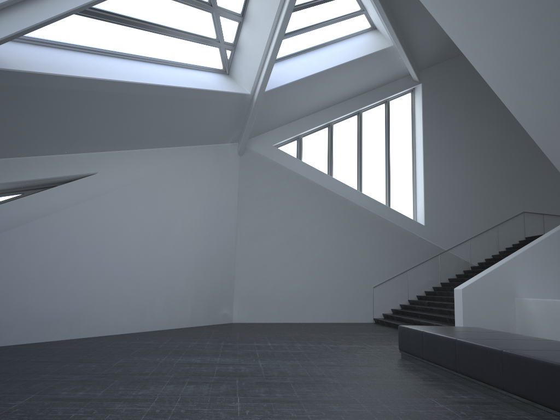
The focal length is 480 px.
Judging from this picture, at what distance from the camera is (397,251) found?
18312 millimetres

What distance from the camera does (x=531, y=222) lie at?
2098 centimetres

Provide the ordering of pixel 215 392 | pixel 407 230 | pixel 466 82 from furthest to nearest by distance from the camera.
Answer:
1. pixel 466 82
2. pixel 407 230
3. pixel 215 392

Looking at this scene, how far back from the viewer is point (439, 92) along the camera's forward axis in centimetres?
2011

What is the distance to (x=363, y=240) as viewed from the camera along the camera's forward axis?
1784cm

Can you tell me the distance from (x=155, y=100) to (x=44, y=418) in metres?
8.55

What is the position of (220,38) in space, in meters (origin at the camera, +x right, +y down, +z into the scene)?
(-1.64, -4.77, 13.44)

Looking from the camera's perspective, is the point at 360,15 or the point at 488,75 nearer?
the point at 488,75

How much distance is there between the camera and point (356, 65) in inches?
668

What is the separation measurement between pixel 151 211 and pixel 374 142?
10250mm

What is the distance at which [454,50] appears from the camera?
66.0ft

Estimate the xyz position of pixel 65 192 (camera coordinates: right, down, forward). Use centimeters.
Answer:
(-453, -36, 1023)

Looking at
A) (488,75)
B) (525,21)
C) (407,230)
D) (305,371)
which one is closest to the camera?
(305,371)

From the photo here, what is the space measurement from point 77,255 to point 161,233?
272 centimetres

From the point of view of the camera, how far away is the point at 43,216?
9.65m

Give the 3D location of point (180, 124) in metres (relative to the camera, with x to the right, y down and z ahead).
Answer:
(-2.69, -2.29, 13.05)

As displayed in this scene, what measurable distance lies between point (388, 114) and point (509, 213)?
266 inches

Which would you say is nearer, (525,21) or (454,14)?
(525,21)

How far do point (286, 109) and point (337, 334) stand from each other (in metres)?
7.90

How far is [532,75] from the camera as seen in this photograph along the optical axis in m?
10.9

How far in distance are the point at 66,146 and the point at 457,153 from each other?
15331mm

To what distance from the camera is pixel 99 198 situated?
1094 cm

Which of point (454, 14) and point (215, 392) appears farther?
point (454, 14)
